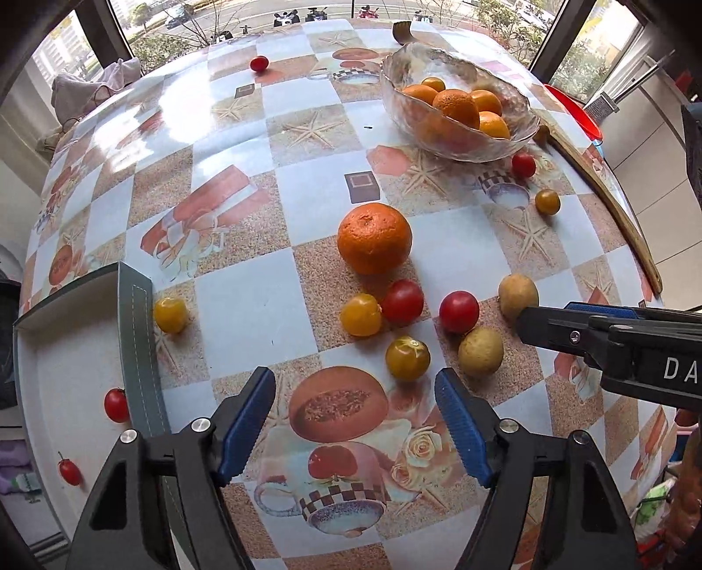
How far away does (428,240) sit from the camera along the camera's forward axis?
0.520 ft

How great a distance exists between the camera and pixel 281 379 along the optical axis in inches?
5.37

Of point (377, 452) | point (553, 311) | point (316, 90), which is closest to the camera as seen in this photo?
point (553, 311)

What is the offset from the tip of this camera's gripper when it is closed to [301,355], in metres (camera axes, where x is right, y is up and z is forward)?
(-0.028, 0.005, 0.010)

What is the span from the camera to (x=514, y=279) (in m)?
0.134

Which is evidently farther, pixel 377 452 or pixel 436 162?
pixel 436 162

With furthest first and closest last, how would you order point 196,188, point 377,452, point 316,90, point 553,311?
point 316,90, point 196,188, point 377,452, point 553,311

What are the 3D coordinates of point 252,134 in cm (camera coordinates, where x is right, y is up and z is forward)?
(-8.1, 13.1, 17.5)

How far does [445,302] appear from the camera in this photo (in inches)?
5.30

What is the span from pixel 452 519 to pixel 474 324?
12.4 cm

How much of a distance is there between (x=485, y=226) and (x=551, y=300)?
71mm

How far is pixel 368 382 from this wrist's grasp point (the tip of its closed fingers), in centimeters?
1.4

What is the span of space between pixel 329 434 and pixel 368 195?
0.472 ft

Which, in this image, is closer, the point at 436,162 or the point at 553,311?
the point at 553,311

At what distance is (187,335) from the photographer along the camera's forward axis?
0.456 feet

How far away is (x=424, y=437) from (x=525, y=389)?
72 millimetres

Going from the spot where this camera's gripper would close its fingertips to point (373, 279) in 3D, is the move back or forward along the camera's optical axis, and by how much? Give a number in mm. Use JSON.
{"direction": "forward", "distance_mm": 21}

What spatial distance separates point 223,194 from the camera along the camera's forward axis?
0.529 ft

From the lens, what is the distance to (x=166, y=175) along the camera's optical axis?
0.542 feet

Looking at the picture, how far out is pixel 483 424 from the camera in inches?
2.78

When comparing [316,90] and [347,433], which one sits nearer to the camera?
[347,433]

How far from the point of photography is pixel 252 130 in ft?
0.578

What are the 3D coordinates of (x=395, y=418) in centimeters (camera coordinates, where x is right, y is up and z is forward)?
(2.3, -6.4, 13.4)

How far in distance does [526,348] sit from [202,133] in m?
0.302

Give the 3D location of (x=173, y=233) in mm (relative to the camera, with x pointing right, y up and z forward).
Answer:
(-125, 46, 154)

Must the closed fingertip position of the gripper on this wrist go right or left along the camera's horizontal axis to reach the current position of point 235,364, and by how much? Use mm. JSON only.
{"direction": "left", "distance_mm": 65}

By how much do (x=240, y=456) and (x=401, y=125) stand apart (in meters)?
0.204
